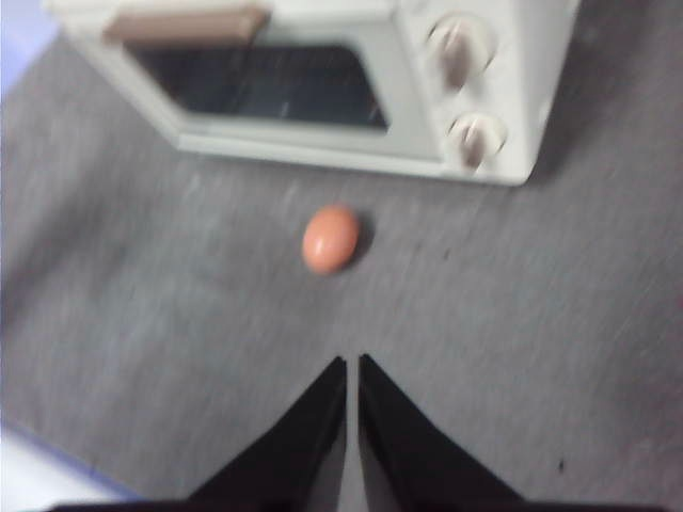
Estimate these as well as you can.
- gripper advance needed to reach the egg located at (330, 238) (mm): 252
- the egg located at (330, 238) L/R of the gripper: left
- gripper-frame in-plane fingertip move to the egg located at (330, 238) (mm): 16 left, then 52 down
